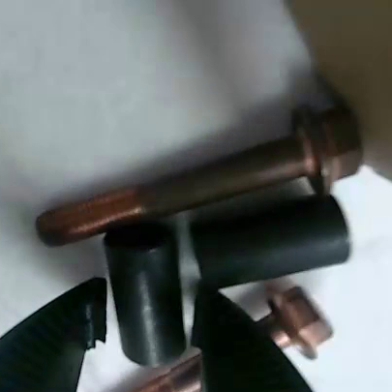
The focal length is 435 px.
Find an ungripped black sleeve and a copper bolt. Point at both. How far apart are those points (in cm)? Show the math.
Ungripped black sleeve: at (144, 262), depth ≈ 10.3 cm
Copper bolt: at (202, 185), depth ≈ 10.2 cm
Difference in the image plane ≈ 2.3 cm
Depth difference = 10.3 − 10.2 = 0.1 cm
Distance = √(difference in the image plane² + depth difference²) = √(2.3² + 0.1²) = 2.3 cm
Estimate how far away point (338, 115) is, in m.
0.097
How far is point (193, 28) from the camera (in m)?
0.096
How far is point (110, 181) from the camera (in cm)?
11.0
